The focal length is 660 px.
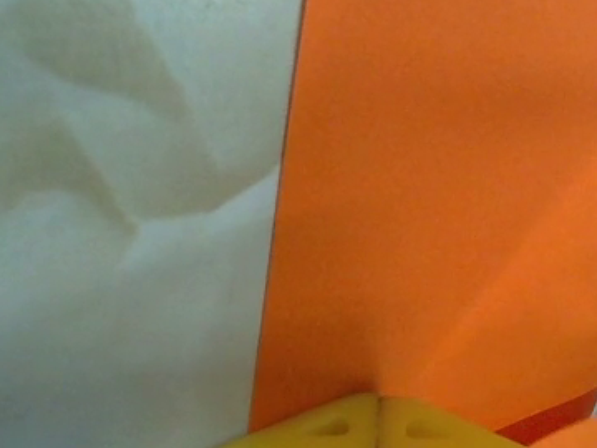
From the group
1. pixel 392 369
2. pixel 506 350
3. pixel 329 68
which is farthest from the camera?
pixel 506 350

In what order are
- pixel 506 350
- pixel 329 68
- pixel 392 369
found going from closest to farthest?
pixel 329 68 → pixel 392 369 → pixel 506 350

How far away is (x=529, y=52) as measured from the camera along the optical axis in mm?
86

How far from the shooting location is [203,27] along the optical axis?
56mm

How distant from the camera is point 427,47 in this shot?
73mm

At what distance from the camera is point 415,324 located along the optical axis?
0.306 ft

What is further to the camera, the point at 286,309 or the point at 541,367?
the point at 541,367

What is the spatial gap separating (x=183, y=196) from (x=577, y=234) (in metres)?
0.084

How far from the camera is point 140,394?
0.068 meters

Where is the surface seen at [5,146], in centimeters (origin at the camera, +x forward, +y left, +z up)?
(5.1, 2.2, 0.6)

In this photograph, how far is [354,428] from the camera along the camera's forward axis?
0.266ft

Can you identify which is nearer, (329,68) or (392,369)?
(329,68)

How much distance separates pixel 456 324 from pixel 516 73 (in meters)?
0.040

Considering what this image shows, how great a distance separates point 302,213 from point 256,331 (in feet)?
0.047

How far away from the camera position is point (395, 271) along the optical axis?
86 mm

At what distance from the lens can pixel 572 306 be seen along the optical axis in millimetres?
128

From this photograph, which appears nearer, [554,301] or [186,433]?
[186,433]

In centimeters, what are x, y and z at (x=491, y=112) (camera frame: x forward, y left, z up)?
(8.6, -2.6, 1.5)

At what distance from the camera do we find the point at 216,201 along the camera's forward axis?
2.53 inches

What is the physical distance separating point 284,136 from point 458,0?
0.027 meters

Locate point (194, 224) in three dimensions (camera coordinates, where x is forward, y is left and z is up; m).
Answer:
(0.064, 0.010, 0.000)

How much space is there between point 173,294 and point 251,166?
0.048ft
